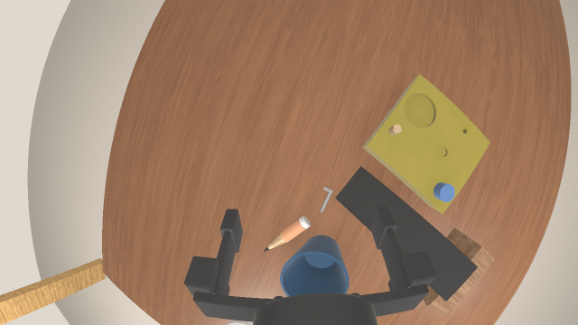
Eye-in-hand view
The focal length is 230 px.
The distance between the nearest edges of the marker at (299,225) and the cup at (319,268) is 1.6 cm.
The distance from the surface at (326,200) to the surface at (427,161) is 15.3 cm.
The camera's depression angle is 77 deg.
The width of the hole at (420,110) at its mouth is 4.5 cm.
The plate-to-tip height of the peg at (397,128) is 2.4 cm.
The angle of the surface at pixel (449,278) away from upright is 65 deg.
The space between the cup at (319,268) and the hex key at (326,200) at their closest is 3.7 cm.
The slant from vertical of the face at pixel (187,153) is 90 deg.
